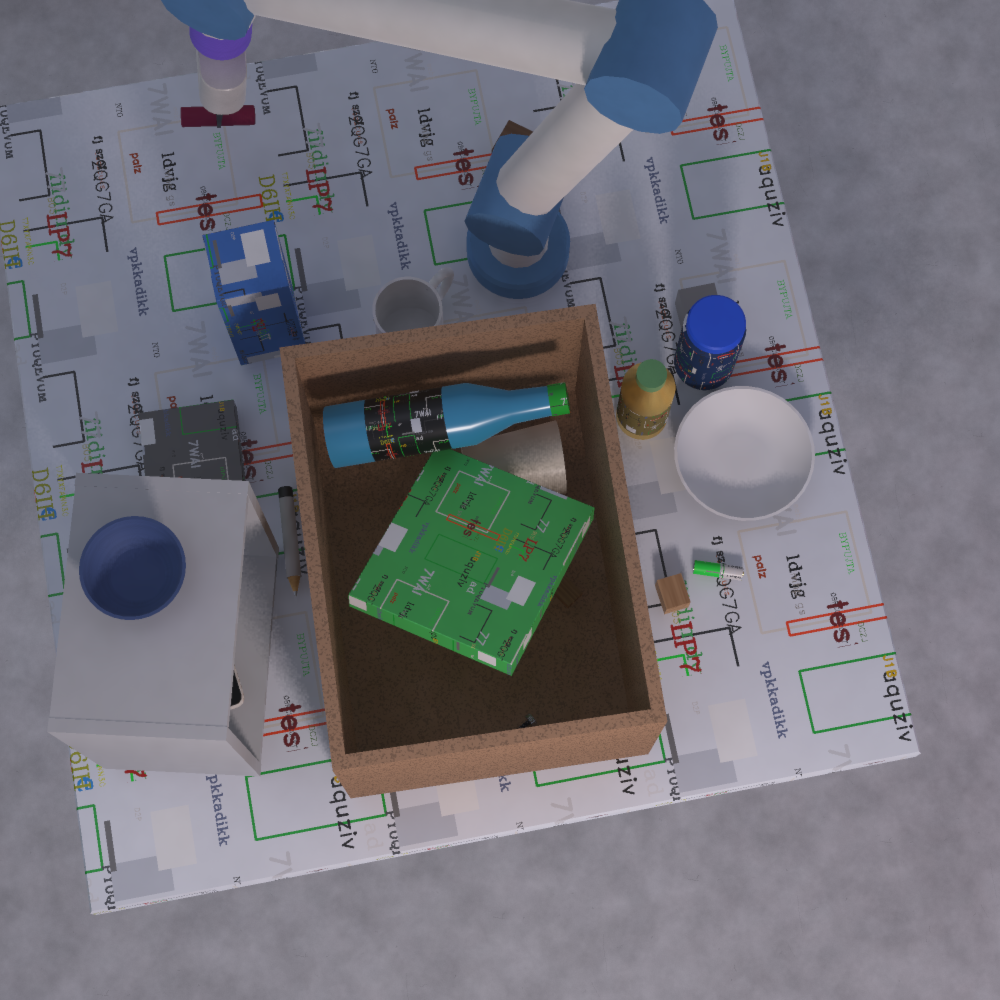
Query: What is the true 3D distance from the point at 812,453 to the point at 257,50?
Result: 131cm
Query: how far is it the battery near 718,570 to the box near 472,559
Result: 30cm
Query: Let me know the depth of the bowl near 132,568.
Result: 171cm
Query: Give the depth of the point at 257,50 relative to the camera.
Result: 290cm
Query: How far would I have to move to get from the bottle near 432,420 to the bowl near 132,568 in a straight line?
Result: 31cm
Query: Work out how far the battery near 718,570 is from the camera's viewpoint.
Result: 196cm
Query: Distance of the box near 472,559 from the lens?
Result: 179cm
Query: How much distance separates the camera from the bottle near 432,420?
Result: 181cm
